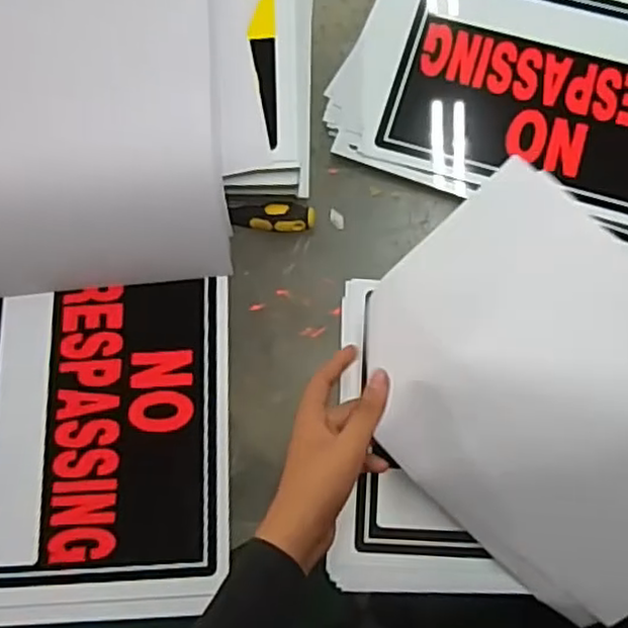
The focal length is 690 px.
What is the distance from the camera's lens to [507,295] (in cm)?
52.9

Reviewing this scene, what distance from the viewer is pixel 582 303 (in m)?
0.513

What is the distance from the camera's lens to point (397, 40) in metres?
0.706

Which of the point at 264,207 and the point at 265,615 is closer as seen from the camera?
the point at 265,615

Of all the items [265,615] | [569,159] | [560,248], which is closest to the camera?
[265,615]

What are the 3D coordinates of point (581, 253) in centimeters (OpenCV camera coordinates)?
(21.1, -4.8, 51.9)

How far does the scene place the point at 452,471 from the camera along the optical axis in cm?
55.4

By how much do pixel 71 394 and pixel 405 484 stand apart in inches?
12.83

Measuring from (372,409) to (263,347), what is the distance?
0.192 metres

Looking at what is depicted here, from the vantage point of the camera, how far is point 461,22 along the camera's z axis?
0.703m

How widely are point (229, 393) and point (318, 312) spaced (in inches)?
4.45

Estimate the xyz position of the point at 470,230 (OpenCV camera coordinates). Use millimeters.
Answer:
(130, -69, 545)

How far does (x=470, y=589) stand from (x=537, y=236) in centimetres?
30.1

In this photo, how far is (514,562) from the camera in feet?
1.885

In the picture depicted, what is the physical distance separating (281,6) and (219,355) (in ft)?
1.135

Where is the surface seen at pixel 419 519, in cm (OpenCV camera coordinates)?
(9.5, 17.4, 60.4)

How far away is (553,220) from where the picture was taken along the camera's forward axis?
1.743ft

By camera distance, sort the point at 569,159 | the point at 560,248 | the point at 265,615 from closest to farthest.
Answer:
the point at 265,615 → the point at 560,248 → the point at 569,159

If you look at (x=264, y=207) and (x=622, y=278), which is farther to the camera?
(x=264, y=207)

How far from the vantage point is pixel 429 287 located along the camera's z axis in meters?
0.541

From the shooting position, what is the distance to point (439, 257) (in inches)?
21.47

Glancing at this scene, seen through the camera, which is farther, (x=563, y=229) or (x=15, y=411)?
(x=15, y=411)

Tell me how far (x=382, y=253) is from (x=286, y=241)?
0.097 metres
